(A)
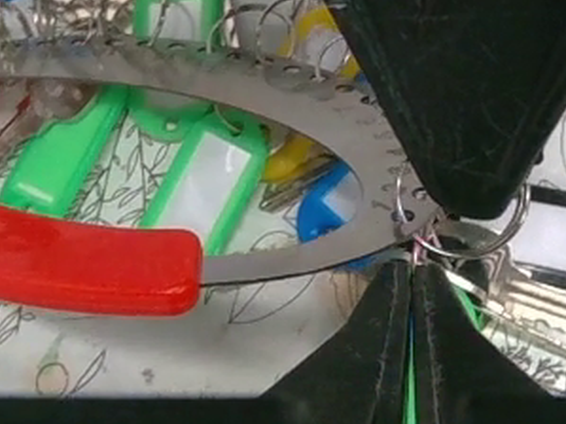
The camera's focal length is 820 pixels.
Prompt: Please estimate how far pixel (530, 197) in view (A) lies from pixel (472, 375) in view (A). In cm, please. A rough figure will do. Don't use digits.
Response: Ten centimetres.

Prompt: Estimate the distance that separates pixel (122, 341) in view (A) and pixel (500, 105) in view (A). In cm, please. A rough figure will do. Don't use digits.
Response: Twelve centimetres.

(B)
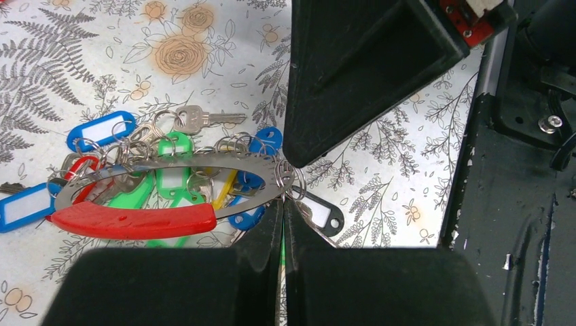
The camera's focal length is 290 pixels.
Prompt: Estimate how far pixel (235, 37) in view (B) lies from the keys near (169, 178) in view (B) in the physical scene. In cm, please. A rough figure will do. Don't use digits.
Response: Thirteen centimetres.

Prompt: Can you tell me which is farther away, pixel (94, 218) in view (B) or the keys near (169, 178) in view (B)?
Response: The keys near (169, 178) in view (B).

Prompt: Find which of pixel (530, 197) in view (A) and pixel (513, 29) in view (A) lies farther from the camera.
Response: Pixel (530, 197) in view (A).

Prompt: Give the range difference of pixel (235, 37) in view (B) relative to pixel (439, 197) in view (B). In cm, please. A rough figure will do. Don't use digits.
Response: Four centimetres.

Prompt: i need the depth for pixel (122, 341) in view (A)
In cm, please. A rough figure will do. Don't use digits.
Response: Twenty centimetres.

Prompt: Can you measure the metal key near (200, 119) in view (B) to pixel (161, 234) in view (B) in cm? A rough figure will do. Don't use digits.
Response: Twelve centimetres.

